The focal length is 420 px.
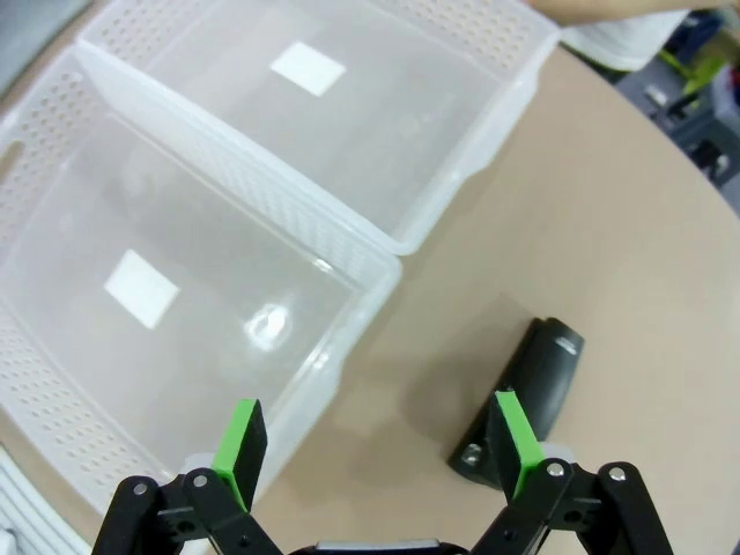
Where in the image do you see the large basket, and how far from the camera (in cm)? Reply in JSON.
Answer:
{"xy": [346, 335], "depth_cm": 20.0}

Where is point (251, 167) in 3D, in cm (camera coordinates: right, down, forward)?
(-6.5, -6.3, 21.4)

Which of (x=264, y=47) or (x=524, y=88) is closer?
(x=524, y=88)

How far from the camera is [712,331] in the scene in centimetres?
29.2

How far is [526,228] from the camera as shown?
0.292 meters

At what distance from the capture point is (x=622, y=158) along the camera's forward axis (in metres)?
0.310

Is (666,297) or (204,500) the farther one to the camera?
(666,297)

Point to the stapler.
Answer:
(527, 393)

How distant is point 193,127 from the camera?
0.719ft

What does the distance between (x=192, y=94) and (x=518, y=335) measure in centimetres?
30.5

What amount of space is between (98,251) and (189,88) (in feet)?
0.474

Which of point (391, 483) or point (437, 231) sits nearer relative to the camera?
point (391, 483)

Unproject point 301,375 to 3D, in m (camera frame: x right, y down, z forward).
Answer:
(-0.045, 0.058, 0.261)

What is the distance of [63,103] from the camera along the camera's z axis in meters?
0.233

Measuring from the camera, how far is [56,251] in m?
0.260

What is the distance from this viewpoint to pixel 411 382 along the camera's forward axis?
26.9 centimetres

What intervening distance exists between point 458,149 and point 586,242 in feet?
0.400

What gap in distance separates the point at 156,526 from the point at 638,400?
33.1 centimetres

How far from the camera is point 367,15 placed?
310 mm
